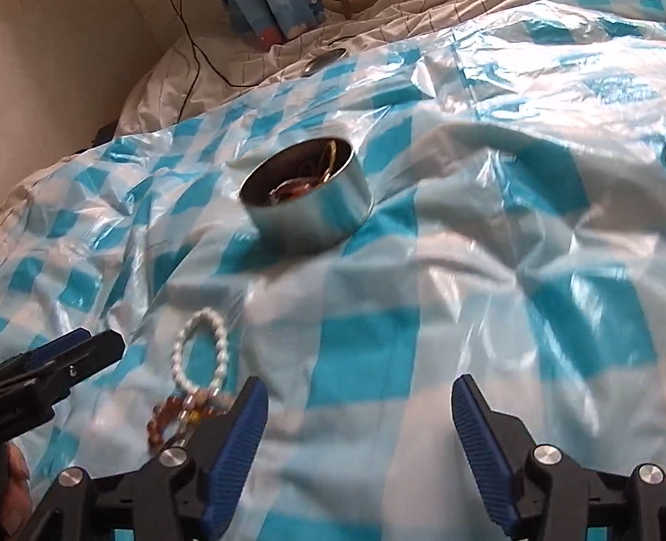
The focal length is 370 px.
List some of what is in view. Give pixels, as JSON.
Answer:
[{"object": "pearl bracelet", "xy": [201, 352]}, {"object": "amber bracelet", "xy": [176, 413]}]

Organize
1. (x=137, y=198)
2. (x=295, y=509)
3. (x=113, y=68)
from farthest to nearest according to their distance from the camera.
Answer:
(x=113, y=68), (x=137, y=198), (x=295, y=509)

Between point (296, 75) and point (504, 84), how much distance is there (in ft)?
1.681

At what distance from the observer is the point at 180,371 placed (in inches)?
9.49

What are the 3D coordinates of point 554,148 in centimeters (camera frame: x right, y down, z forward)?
(13.6, -7.9, 19.4)

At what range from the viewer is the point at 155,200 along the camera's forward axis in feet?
1.424

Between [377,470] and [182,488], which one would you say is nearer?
[182,488]

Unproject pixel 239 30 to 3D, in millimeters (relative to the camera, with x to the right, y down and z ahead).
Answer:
(-274, -678, 869)

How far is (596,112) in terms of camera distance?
20.9cm

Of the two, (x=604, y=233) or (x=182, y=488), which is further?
(x=604, y=233)

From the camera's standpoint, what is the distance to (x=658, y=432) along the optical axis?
8.3 centimetres

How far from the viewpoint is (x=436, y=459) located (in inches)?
4.64

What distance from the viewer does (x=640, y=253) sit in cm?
13.8

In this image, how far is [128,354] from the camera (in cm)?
29.2

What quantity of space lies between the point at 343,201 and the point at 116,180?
0.505 meters

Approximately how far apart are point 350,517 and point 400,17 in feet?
2.773

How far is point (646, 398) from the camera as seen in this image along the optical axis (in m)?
0.093

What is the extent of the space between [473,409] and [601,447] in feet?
0.186
